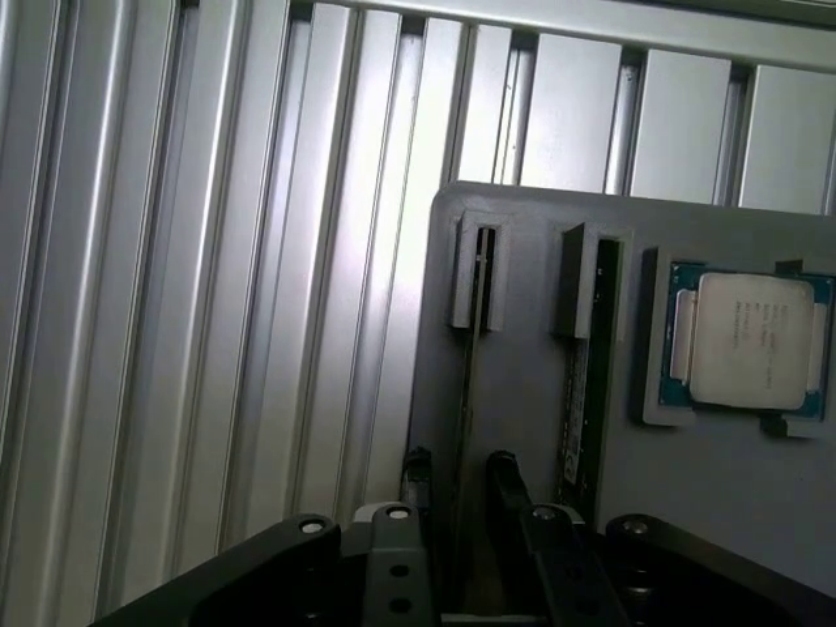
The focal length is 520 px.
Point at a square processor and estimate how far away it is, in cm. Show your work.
Position in the image: (747, 336)
Edge pixels: (666, 332), (824, 348)
Size in the image = sqrt((824 - 666)**2 + (348 - 332)**2) = 159 px
Actual size ~ 5.1 cm
Depth = focal length * actual size / size in the image = 520 * 5.1 / 159 = 16.7 cm
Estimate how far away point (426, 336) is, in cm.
17.7
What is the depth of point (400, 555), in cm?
8.9
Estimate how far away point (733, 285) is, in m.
0.161
